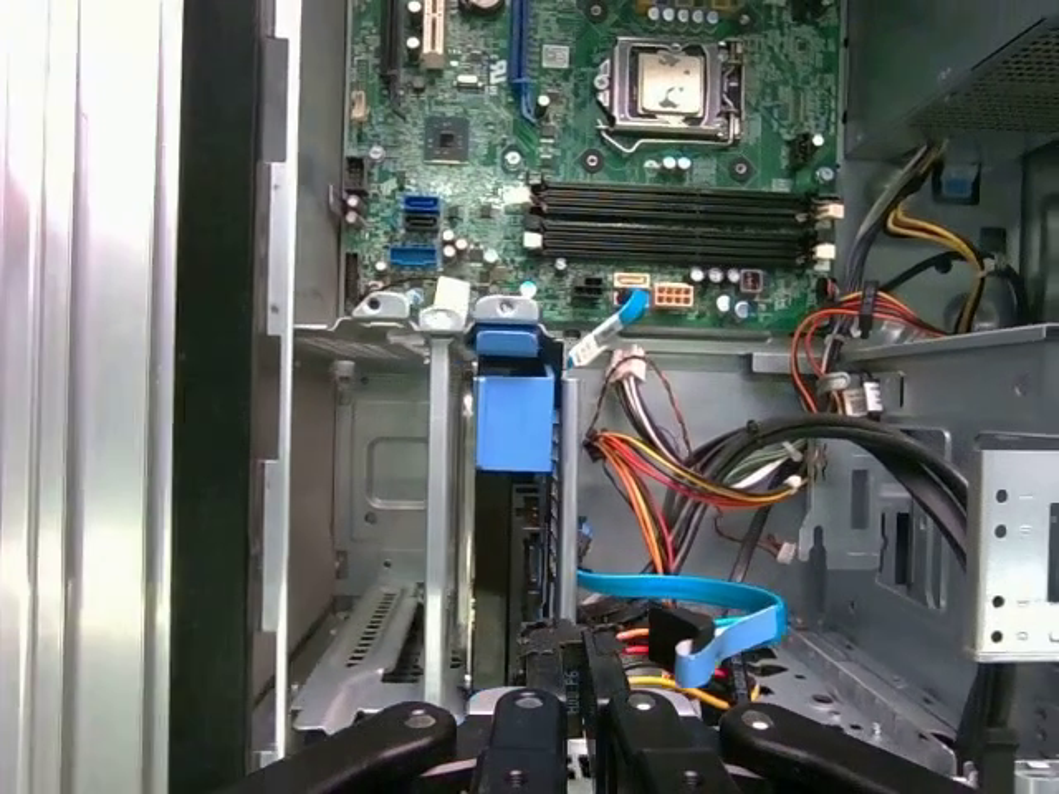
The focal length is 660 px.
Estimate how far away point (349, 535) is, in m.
0.335
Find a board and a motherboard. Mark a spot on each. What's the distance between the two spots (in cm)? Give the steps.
Board: at (402, 116), depth ≈ 31.7 cm
Motherboard: at (568, 156), depth ≈ 32.8 cm
Difference in the image plane ≈ 8.3 cm
Depth difference = 32.8 - 31.7 = 1.1 cm
Total distance = sqrt(difference in the image plane^2 + depth difference^2) = sqrt(8.3^2 + 1.1^2) = 8.4 cm
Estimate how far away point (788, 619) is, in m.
0.345
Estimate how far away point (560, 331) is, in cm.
33.6
